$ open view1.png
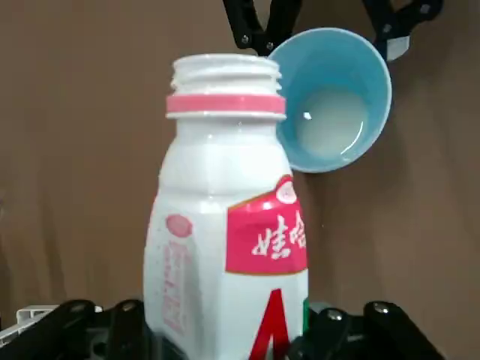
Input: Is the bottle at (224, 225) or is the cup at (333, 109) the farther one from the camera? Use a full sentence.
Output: Depth comparison of the bottle at (224, 225) and the cup at (333, 109): the farther is the cup.
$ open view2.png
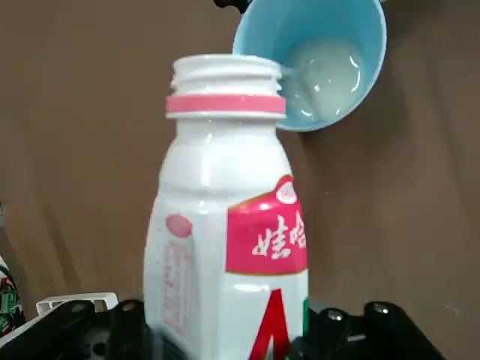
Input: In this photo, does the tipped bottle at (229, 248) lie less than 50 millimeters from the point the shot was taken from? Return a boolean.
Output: false
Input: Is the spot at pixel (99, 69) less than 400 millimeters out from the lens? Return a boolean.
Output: true
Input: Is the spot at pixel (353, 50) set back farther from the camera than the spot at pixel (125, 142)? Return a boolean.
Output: false
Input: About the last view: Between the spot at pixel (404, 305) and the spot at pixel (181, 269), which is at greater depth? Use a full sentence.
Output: Between the spot at pixel (404, 305) and the spot at pixel (181, 269), the more distant from the lens is the spot at pixel (404, 305).
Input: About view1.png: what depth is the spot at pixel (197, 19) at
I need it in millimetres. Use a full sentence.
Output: The distance from the camera to the spot at pixel (197, 19) is 277 millimeters.
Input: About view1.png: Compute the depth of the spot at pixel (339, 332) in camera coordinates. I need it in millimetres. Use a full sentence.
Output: The distance from the camera to the spot at pixel (339, 332) is 97 millimeters.
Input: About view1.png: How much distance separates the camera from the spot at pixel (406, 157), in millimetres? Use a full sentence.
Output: The range from the camera to the spot at pixel (406, 157) is 215 millimeters.
